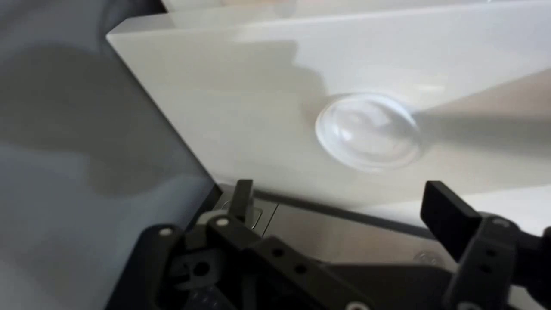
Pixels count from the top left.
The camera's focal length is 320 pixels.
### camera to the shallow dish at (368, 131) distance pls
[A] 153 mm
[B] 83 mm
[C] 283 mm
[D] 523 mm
[C] 283 mm

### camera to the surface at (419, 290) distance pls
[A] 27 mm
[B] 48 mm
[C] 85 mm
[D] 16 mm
[C] 85 mm

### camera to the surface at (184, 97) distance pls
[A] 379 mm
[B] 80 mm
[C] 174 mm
[A] 379 mm

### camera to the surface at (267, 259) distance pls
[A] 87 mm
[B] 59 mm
[A] 87 mm

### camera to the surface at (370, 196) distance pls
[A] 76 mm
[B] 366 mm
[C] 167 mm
[B] 366 mm

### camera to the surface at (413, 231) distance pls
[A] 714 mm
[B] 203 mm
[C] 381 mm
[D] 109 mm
[C] 381 mm

